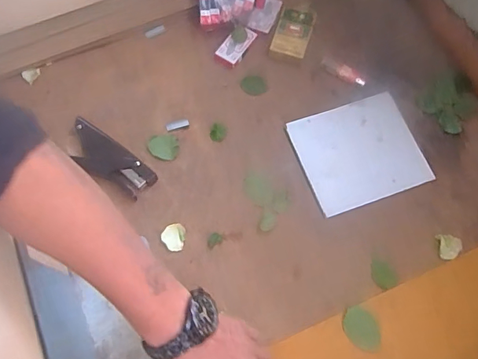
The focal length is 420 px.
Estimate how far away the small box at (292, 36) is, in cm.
69.8
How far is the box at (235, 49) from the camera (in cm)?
68.8
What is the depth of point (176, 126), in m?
0.656
